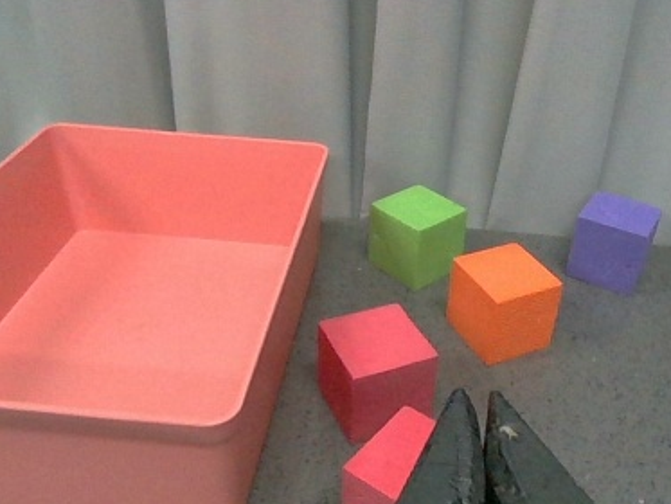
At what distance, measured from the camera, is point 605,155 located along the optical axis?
2.158ft

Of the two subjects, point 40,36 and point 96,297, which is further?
point 40,36

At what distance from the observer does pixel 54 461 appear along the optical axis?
1.228 feet

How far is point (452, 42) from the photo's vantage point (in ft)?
2.066

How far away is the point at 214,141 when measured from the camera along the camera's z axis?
2.058 feet

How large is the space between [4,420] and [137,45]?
42.7 centimetres

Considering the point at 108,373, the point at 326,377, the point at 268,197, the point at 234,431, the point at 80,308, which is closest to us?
the point at 234,431

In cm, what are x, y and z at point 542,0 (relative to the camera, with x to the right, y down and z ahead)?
(17.0, -20.6, 58.4)

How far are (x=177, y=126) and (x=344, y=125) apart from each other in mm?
161

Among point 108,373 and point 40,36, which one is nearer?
point 108,373

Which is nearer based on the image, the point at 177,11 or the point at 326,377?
the point at 326,377

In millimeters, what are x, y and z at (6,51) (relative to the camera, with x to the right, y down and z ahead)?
(-311, -190, 719)

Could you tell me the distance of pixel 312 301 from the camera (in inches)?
23.72

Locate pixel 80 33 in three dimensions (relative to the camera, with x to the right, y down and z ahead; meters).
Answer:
(-0.226, -0.194, 0.668)

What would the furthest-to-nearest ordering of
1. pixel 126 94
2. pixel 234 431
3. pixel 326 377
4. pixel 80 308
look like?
1. pixel 126 94
2. pixel 80 308
3. pixel 326 377
4. pixel 234 431

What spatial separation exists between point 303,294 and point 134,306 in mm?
136

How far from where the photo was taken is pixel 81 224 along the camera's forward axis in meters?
0.684

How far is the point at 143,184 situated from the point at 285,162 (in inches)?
5.19

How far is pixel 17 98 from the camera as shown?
74.0 cm

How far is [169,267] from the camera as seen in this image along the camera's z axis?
635 millimetres

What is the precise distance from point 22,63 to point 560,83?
506mm

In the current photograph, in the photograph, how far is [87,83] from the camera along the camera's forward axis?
69.4 centimetres

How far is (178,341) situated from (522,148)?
0.348 m
